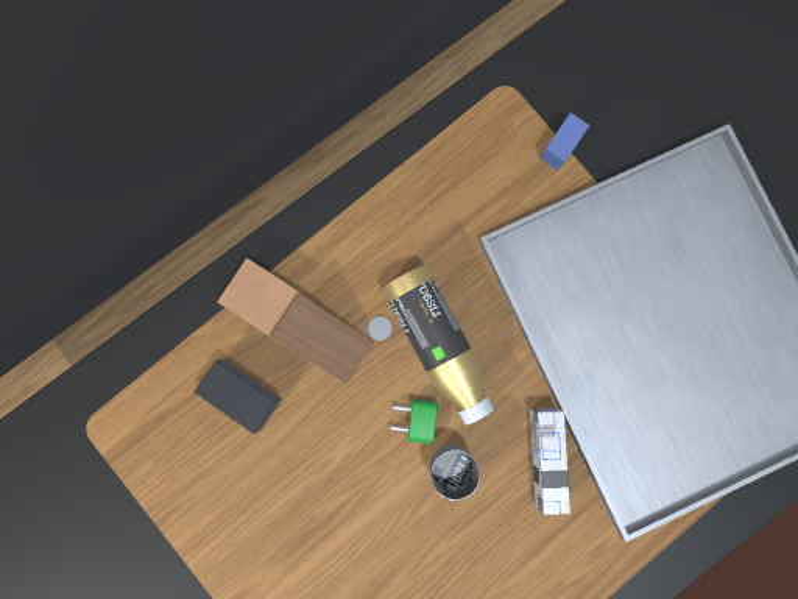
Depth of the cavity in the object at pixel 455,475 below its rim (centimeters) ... 3.9
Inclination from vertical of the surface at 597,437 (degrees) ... 90
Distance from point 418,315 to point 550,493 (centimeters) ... 19.6
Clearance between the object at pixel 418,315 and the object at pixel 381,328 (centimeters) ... 1.4
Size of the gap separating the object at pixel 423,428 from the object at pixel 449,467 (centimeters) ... 0.8
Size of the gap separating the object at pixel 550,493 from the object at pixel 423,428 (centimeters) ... 8.8
